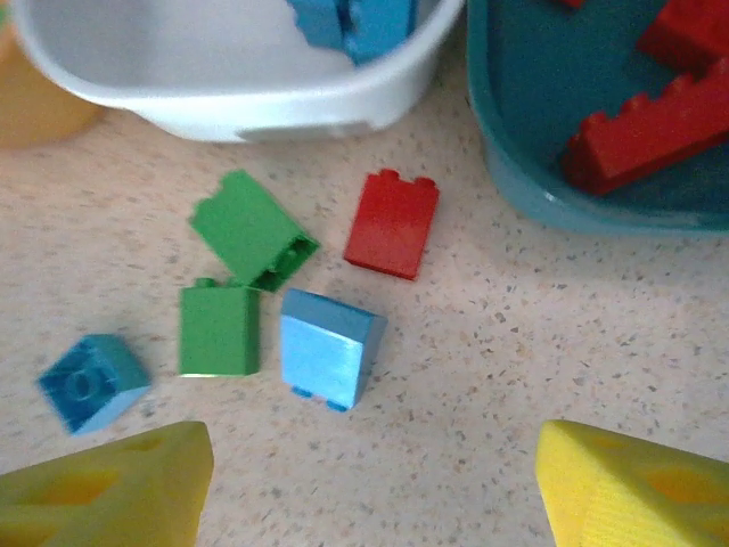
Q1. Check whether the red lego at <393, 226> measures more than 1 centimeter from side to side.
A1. Yes.

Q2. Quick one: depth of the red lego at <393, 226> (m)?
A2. I'd say 0.184 meters.

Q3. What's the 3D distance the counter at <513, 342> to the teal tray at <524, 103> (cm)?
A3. Straight line: 10.2 centimeters.

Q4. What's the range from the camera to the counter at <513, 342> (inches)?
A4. The camera is 7.3 inches from the counter at <513, 342>.

